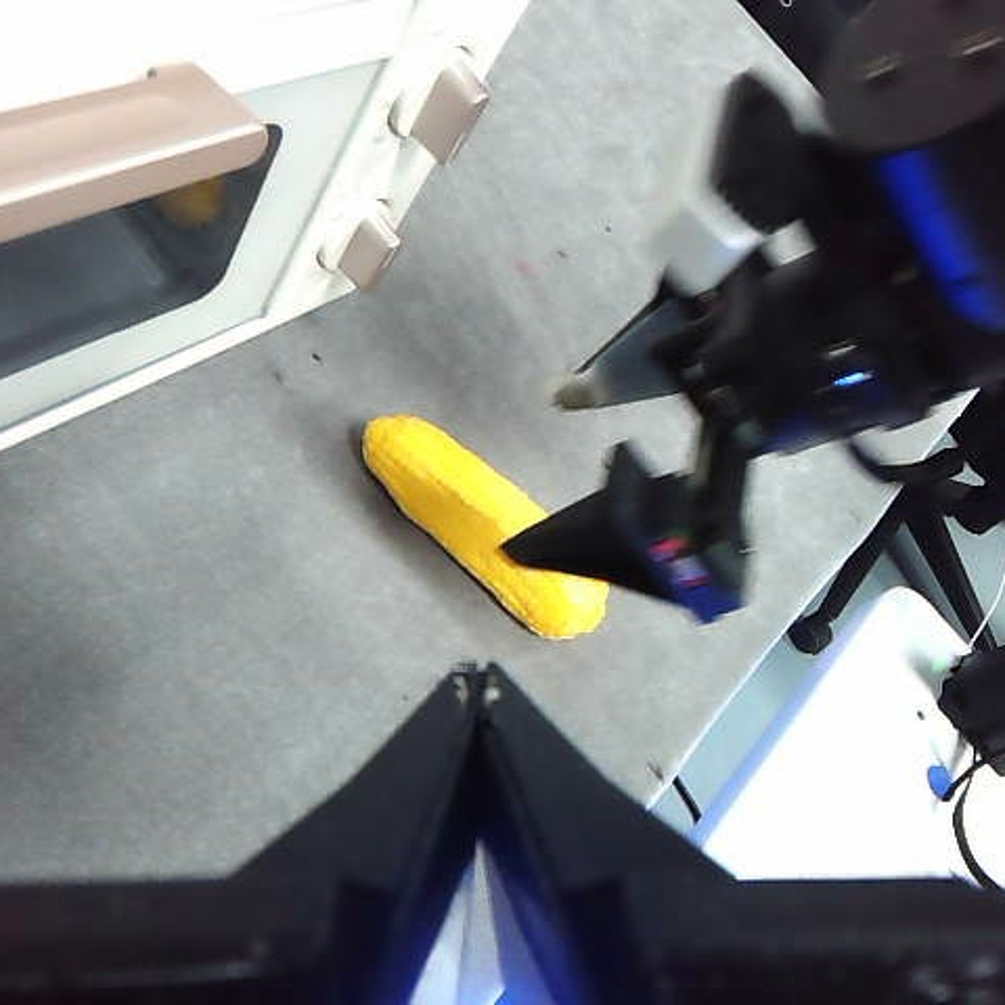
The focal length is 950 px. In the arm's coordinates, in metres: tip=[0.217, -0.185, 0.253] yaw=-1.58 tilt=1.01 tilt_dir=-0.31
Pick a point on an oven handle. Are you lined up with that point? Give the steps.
Oven handle: pixel (1, 181)
Where the gripper would land if lowered straight down: (163, 974)
Error right in the picture ~ -0.083 m
Error up in the picture ~ 0.111 m
Picture right, in the arm's axes = (cos(yaw), sin(yaw)) = (cos(-1.58), sin(-1.58)) = (-0.009, -1.000)
Picture up, in the arm's axes = (-sin(yaw), cos(yaw)) = (1.000, -0.009)
Move = error right * picture right + error up * picture up = -0.083 * (-0.009, -1.000) + 0.111 * (1.000, -0.009) = (0.112, 0.082) m
Goal = tip + move = (0.217, -0.185) + (0.112, 0.082) = (0.329, -0.103) m
Distance to move = sqrt(0.112**2 + 0.082**2) = 0.139 m
Lined up (within 0.02 m)? 0.139 >= 0.02, so no
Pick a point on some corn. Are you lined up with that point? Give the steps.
Corn: pixel (474, 522)
Where the gripper would land if lowered straight down: (163, 974)
Error right in the picture ~ 0.095 m
Error up in the picture ~ 0.176 m
Picture right, in the arm's axes = (cos(yaw), sin(yaw)) = (cos(-1.58), sin(-1.58)) = (-0.009, -1.000)
Picture up, in the arm's axes = (-sin(yaw), cos(yaw)) = (1.000, -0.009)
Move = error right * picture right + error up * picture up = 0.095 * (-0.009, -1.000) + 0.176 * (1.000, -0.009) = (0.175, -0.097) m
Goal = tip + move = (0.217, -0.185) + (0.175, -0.097) = (0.392, -0.282) m
Distance to move = sqrt(0.175**2 + (-0.097)**2) = 0.200 m
Lined up (within 0.02 m)? 0.200 >= 0.02, so no
